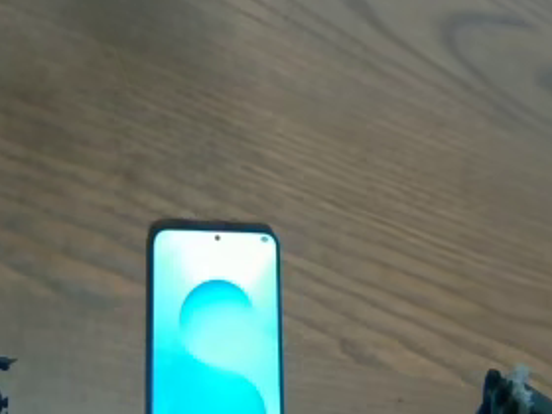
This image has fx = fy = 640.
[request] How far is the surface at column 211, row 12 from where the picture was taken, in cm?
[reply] 38.0 centimetres.
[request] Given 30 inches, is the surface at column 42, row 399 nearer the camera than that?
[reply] Yes.
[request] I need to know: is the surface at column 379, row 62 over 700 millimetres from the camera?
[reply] No.
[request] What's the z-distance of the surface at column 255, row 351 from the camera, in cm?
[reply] 34.9 centimetres.
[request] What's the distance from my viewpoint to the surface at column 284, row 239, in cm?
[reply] 37.8 centimetres.
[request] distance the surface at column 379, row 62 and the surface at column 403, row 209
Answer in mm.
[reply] 101 millimetres.
